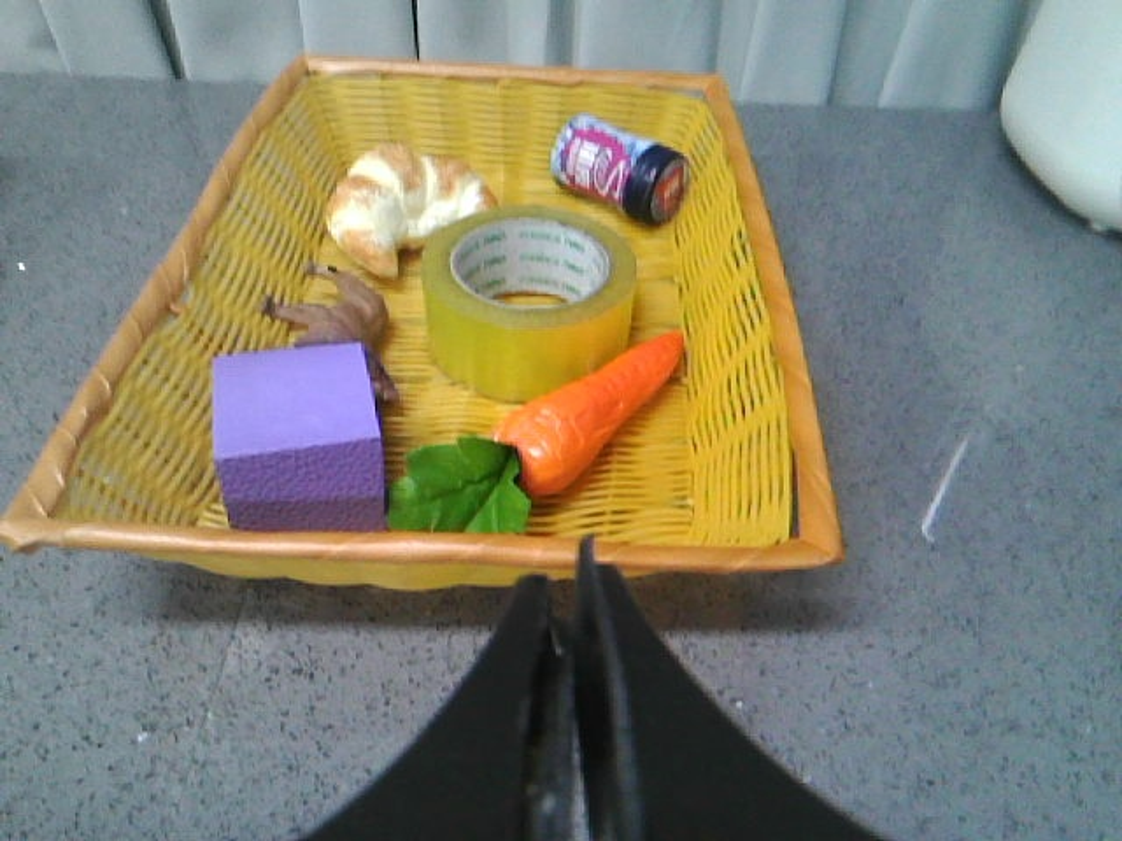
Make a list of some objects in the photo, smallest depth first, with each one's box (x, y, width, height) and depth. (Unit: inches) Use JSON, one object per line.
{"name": "purple box", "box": [212, 343, 174, 188], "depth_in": 12.6}
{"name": "orange carrot", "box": [493, 331, 191, 167], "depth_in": 14.3}
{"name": "yellow tray", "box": [0, 56, 842, 533], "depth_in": 14.6}
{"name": "brown toy animal", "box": [261, 263, 139, 140], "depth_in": 17.3}
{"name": "croissant", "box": [326, 144, 170, 133], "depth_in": 19.3}
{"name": "yellow tape roll", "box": [423, 207, 213, 194], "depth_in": 19.5}
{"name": "purple can", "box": [550, 114, 139, 110], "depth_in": 20.4}

